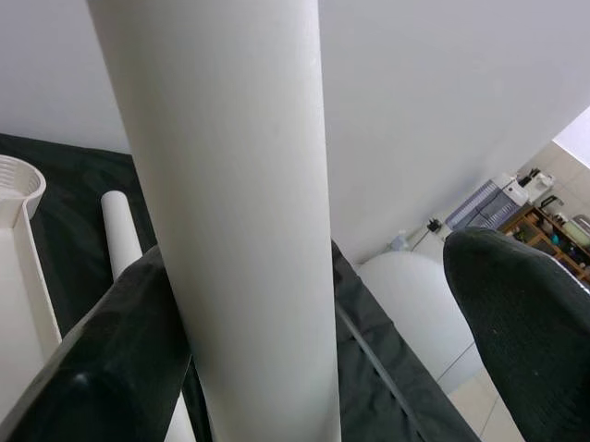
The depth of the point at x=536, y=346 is sixty-six millimetres.
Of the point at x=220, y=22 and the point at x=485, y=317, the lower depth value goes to the point at x=220, y=22.
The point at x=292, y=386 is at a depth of seventy-six millimetres.
